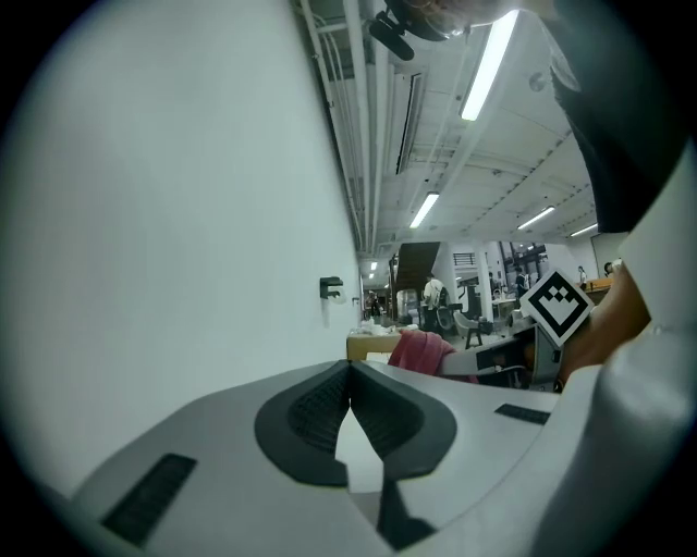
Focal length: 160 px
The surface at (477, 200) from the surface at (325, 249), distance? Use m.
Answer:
roughly 3.438 m
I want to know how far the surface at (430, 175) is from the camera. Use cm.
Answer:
Depth: 220.1 cm.
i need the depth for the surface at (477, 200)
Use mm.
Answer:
Looks like 2555 mm.
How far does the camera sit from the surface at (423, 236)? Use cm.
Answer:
About 409.1 cm from the camera.
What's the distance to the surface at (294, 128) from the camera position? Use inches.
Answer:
19.9 in from the camera.
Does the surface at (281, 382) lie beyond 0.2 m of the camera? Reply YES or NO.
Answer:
NO.
